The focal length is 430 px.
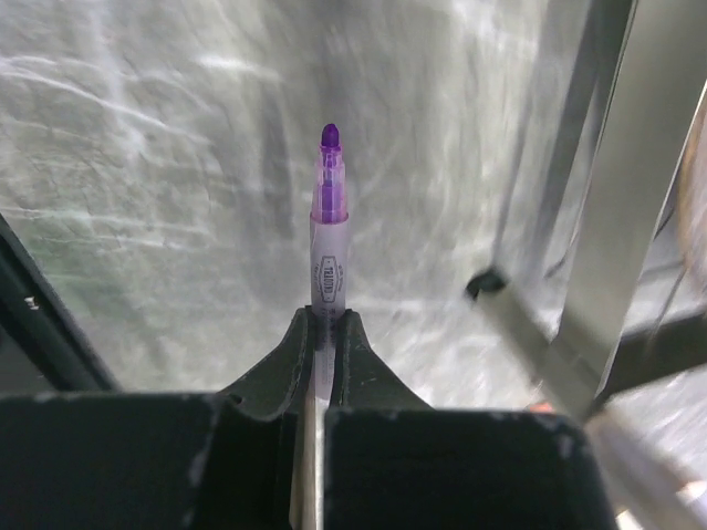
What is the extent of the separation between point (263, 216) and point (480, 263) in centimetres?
11.7

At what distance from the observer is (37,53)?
12.4 centimetres

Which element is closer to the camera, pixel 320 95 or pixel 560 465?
pixel 560 465

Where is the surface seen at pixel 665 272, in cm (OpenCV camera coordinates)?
(20.5, 0.5, 28.3)

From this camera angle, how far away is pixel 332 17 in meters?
0.139

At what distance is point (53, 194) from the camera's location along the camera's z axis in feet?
0.486

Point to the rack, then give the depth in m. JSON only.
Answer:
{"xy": [619, 221], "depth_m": 0.152}

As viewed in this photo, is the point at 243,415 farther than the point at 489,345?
No

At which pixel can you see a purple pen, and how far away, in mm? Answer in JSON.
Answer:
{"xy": [329, 237], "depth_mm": 118}

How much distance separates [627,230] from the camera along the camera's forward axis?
149mm

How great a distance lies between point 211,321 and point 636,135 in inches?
7.19

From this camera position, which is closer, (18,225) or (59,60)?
(59,60)

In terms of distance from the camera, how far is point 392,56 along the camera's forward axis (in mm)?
152

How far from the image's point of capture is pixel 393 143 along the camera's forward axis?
0.172 meters

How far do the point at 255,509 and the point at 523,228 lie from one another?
202mm

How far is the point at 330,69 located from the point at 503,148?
0.279 ft

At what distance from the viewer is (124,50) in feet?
0.424

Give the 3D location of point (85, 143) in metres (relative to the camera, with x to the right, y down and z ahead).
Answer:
(-0.088, -0.040, 0.141)

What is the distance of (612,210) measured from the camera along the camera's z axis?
153 mm
